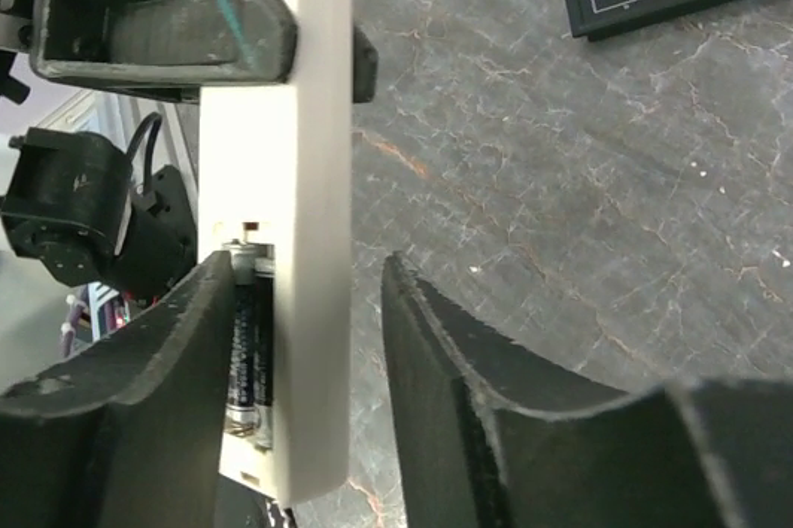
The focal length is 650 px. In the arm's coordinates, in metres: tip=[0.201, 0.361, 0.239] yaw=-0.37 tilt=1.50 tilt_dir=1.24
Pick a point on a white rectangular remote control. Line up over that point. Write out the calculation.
White rectangular remote control: at (298, 129)
Where the gripper would land: (308, 262)
Offset right in the image ≈ 0.011 m
Offset up in the image ≈ 0.018 m
Image right, in the arm's axes = (cos(yaw), sin(yaw)) = (cos(-0.37), sin(-0.37)) = (0.932, -0.362)
Image up, in the arm's axes = (-sin(yaw), cos(yaw)) = (0.362, 0.932)
Move = offset right × image right + offset up × image up = 0.011 × (0.932, -0.362) + 0.018 × (0.362, 0.932) = (0.017, 0.013) m
New position = tip + move = (0.201, 0.361) + (0.017, 0.013) = (0.218, 0.374) m
Distance to move = √(0.017² + 0.013²) = 0.021 m
Lined up before the move (within 0.02 m)? 0.021 ≥ 0.02, so no
